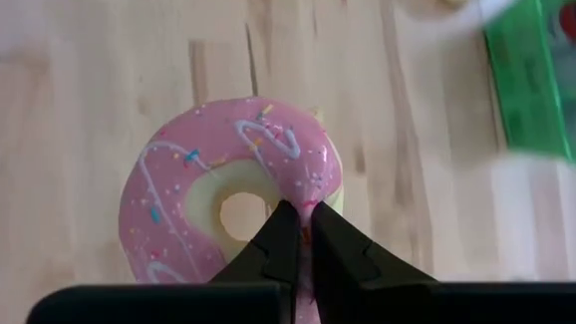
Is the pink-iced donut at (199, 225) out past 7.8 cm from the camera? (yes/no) yes
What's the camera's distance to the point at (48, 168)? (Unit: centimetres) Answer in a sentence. The depth is 19.9 cm.
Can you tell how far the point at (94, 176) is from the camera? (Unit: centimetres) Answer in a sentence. It's about 20.7 cm away.
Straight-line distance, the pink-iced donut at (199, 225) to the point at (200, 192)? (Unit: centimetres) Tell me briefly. Just about 1.0 cm.
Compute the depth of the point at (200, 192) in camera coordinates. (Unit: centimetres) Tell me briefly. 10.2 cm.
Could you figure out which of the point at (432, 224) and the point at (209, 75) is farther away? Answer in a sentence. That's the point at (432, 224).
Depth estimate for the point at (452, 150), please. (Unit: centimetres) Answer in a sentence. It's 29.5 cm away.
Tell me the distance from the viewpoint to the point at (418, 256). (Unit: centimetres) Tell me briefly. 28.0 cm from the camera.
